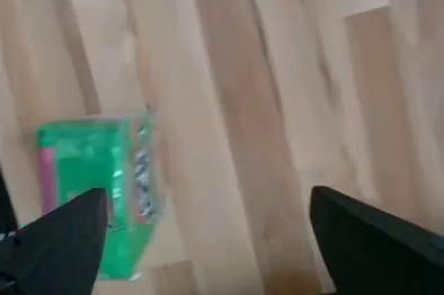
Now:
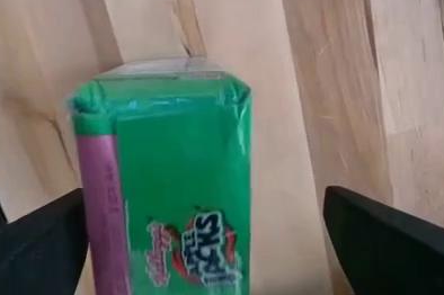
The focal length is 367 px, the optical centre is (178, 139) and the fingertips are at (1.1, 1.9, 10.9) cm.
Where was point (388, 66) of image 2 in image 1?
[291, 119]
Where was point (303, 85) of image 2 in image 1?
[229, 129]
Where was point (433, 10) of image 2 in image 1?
[320, 78]
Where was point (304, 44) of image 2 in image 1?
[228, 101]
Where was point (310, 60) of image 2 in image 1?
[234, 113]
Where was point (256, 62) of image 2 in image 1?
[193, 114]
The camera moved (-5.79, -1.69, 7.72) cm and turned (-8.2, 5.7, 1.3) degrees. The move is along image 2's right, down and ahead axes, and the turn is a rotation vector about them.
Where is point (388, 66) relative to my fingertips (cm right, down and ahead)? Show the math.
Match in image 1: (291, 119)
Lens distortion: small
With the camera's turn undone = (291, 119) rotated by (8.2, -5.7, -1.3) degrees = (253, 65)
Disparity in x = 253 − 388 = -135 px
Pixels from centre = 253 − 178 = 75 px
Depth = (focal length × move right − pixels from centre × move ahead) ÷ disparity = (367 × (-5.79) − 75 × 7.72) ÷ (-135) = (-2124.93 − 579) ÷ (-135) = -2703.93 ÷ (-135) = 20.0 cm
Right of the camera = (x − centre x) × depth ÷ focal length = (388 − 178) × 20.0 ÷ 367 = 11.4 cm
Down from the camera = (y − centre y) × depth ÷ focal length = (66 − 139) × 20.0 ÷ 367 = -4.0 cm
Offset = (right, down, depth) − fingertips = (11.4, -4.0, 20.0) − (1.1, 1.9, 10.9) = (10.3, -5.9, 9.1) cm
Would the fingertips close on that exact spot? no
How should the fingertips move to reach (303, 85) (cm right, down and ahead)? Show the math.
Match in image 1: (229, 129)
Lens distortion: small
With the camera's turn undone = (229, 129) rotated by (8.2, -5.7, -1.3) degrees = (192, 75)
Disparity in x = 192 − 303 = -111 px
Pixels from centre = 192 − 178 = 14 px
Depth = (focal length × move right − pixels from centre × move ahead) ÷ disparity = (367 × (-5.79) − 14 × 7.72) ÷ (-111) = (-2124.93 − 108.08) ÷ (-111) = -2233.01 ÷ (-111) = 20.1 cm
Right of the camera = (x − centre x) × depth ÷ focal length = (303 − 178) × 20.1 ÷ 367 = 6.8 cm
Down from the camera = (y − centre y) × depth ÷ focal length = (85 − 139) × 20.1 ÷ 367 = -3.0 cm
Offset = (right, down, depth) − fingertips = (6.8, -3.0, 20.1) − (1.1, 1.9, 10.9) = (5.7, -4.9, 9.2) cm
Would the fingertips close on that exact spot? no
